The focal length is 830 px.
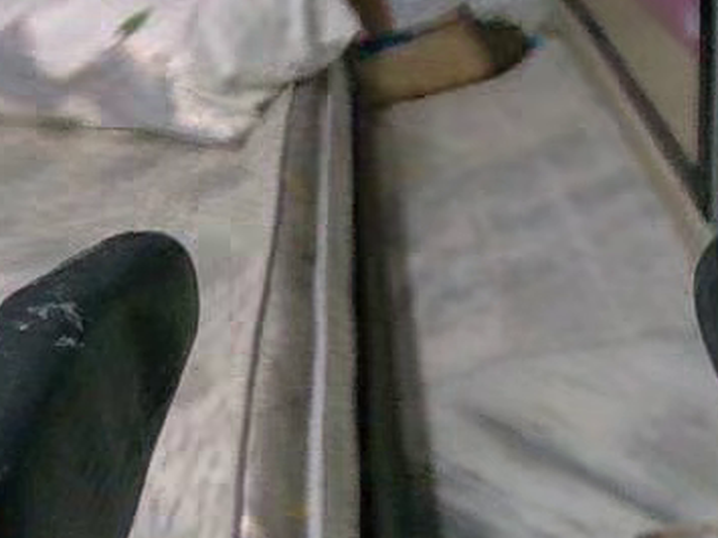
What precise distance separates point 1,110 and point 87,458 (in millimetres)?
1145

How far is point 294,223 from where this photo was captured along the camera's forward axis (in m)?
0.77

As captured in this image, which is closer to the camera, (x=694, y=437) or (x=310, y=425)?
(x=310, y=425)

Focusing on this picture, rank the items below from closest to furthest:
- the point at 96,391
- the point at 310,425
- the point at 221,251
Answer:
the point at 96,391 < the point at 310,425 < the point at 221,251

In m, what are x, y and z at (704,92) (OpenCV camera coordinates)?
(0.433, -0.221, 0.998)

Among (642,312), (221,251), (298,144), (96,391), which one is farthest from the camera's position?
(642,312)

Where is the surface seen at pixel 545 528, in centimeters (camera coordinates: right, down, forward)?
(19.6, 27.3, 86.9)

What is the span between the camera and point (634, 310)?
3.477 ft

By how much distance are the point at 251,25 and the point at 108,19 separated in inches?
6.46

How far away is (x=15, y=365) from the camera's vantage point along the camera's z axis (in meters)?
0.07

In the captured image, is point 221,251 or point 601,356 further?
point 601,356

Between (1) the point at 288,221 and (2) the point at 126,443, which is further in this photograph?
(1) the point at 288,221

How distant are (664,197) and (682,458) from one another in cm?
46.0

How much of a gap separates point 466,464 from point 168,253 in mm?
892

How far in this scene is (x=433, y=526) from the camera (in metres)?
0.91

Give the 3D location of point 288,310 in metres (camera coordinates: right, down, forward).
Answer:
(-0.057, 0.034, 0.671)

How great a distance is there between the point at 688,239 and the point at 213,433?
0.81m

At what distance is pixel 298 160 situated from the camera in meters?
0.86

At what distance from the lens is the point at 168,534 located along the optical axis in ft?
1.66

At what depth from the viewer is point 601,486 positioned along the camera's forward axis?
88.7cm

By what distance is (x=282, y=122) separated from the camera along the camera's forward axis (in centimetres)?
90.3

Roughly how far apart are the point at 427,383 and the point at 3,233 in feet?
1.73

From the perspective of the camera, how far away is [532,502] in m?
0.89
